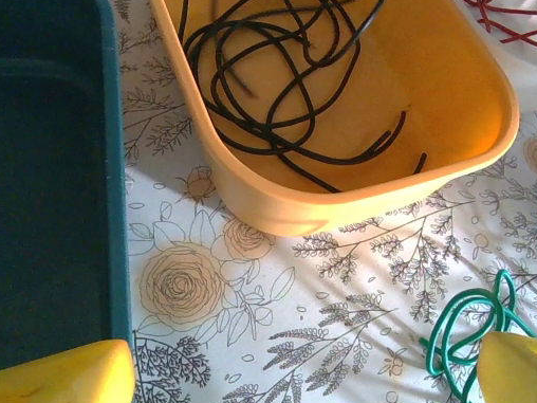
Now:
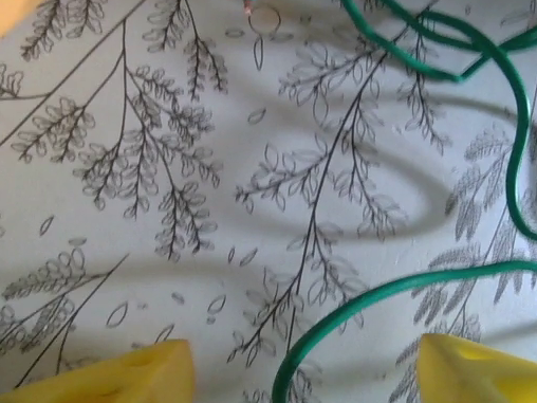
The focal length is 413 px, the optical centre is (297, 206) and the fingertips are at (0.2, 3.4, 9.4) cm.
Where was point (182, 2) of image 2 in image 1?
[450, 219]
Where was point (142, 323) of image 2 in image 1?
[394, 340]
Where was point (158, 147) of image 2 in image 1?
[423, 271]
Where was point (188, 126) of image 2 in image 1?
[438, 268]
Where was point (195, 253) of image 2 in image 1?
[425, 322]
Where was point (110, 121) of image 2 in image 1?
[408, 251]
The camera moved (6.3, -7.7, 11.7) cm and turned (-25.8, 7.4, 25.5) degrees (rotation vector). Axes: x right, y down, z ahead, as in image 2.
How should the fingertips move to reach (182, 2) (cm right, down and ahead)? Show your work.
In image 1: (450, 219)
Lens distortion: small
Without the rotation = (450, 219) rotated by (25.8, -7.4, -25.5) degrees = (354, -33)
Disparity in x = 354 - 182 = 172 px
Pixels from centre = 354 - 297 = 57 px
Depth = (focal length × move right - pixels from centre × move ahead) / disparity = (413 × 6.3 - 57 × 11.7) / 172 = (2601.9 - 666.9) / 172 = 1935 / 172 = 11.2 cm
Right of the camera = (x - centre x) × depth / focal length = (182 - 297) × 11.2 / 413 = -3.1 cm
Down from the camera = (y - centre y) × depth / focal length = (2 - 206) × 11.2 / 413 = -5.5 cm
From the fingertips = (right, down, depth) - fingertips = (-3.1, -5.5, 11.2) - (0.2, 3.4, 9.4) = (-3.3, -8.9, 1.8) cm
Between the fingers? no
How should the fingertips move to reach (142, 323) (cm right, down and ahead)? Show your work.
In image 1: (394, 340)
Lens distortion: small
Without the rotation = (394, 340) rotated by (25.8, -7.4, -25.5) degrees = (344, 113)
Disparity in y = 113 - 323 = -210 px
Pixels from centre = 113 - 206 = -93 px
Depth = (focal length × move down - pixels from centre × move ahead) / disparity = (413 × (-7.7) - (-93) × 11.7) / (-210) = (-3180.1 - (-1088.1)) / (-210) = -2092 / (-210) = 10.0 cm
Right of the camera = (x - centre x) × depth / focal length = (142 - 297) × 10.0 / 413 = -3.8 cm
Down from the camera = (y - centre y) × depth / focal length = (323 - 206) × 10.0 / 413 = 2.8 cm
From the fingertips = (right, down, depth) - fingertips = (-3.8, 2.8, 10.0) - (0.2, 3.4, 9.4) = (-4.0, -0.6, 0.6) cm
Between the fingers? maybe
